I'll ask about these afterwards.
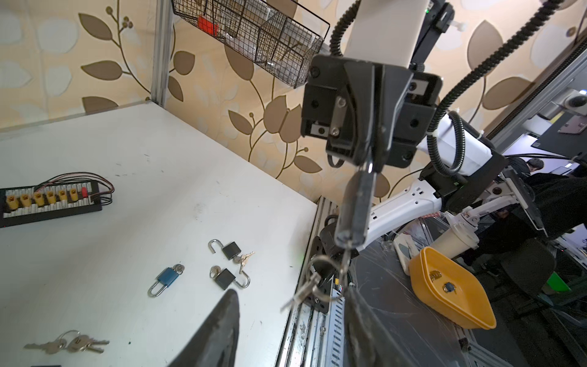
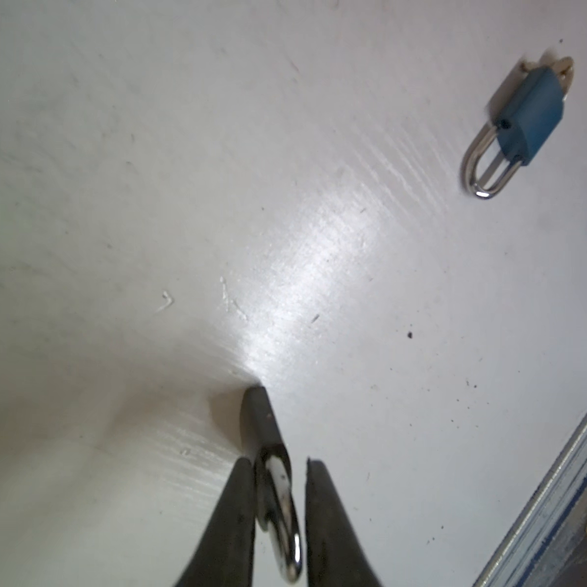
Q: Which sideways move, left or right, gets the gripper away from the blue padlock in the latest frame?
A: left
